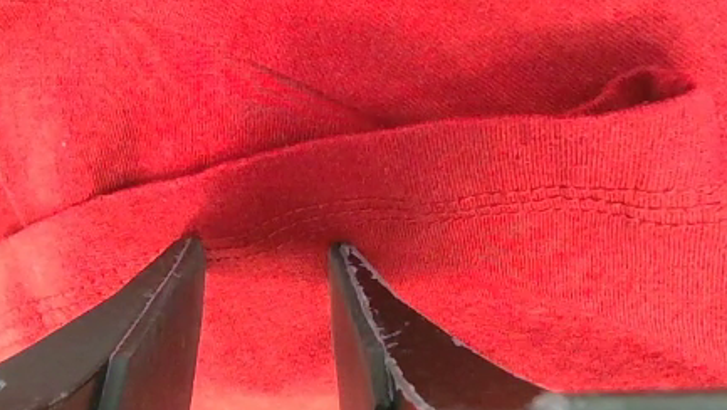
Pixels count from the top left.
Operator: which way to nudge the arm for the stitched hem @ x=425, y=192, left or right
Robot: Right
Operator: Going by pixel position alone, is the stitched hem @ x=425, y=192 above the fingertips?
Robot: Yes
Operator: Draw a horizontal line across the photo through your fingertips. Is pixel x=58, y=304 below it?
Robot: Yes
